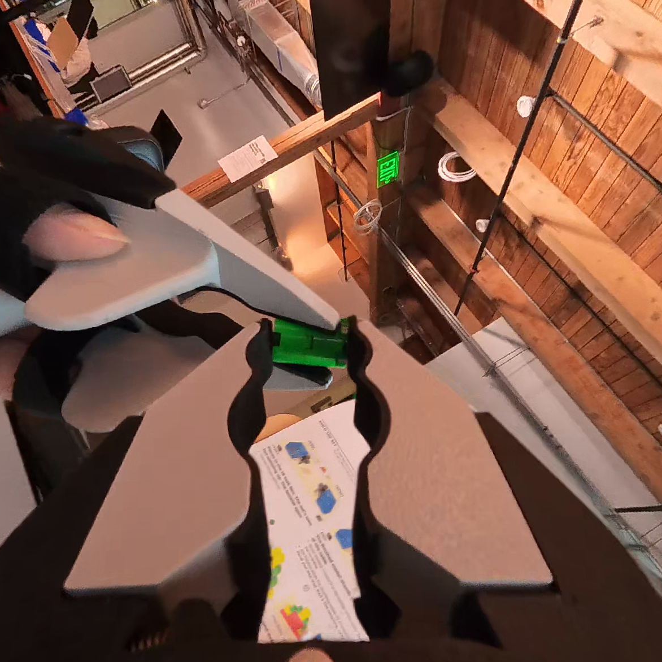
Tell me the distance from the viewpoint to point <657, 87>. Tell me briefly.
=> The distance between the lens and point <657, 87> is 87.4 in.
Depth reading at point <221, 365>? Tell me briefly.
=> Point <221, 365> has a depth from the camera of 4.2 in.
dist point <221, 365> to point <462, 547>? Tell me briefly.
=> Straight-line distance, point <221, 365> to point <462, 547>: 2.6 in.
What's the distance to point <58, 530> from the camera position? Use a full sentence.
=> In this image, the depth of point <58, 530> is roughly 2.6 in.
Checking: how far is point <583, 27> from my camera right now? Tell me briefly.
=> The picture puts point <583, 27> at a depth of 93.4 in.
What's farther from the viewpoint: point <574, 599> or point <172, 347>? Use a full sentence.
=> Between point <574, 599> and point <172, 347>, the more distant from the lens is point <172, 347>.
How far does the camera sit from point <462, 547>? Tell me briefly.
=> Judging by eye, point <462, 547> is 2.6 in from the camera.
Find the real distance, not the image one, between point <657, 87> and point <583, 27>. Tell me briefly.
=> Point <657, 87> and point <583, 27> are 18.7 in apart.
